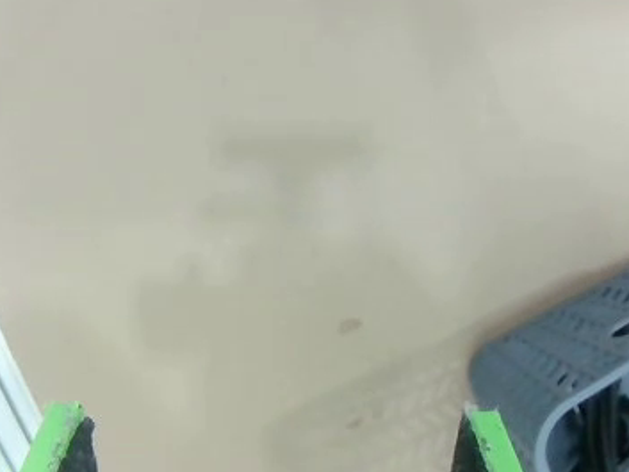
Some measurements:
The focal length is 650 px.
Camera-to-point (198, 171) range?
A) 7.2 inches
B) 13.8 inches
B
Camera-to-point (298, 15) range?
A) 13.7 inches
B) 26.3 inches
A
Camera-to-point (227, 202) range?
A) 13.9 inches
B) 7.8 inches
A
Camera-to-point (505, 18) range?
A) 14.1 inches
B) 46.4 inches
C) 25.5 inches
A
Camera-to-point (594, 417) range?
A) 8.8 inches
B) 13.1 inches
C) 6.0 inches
B
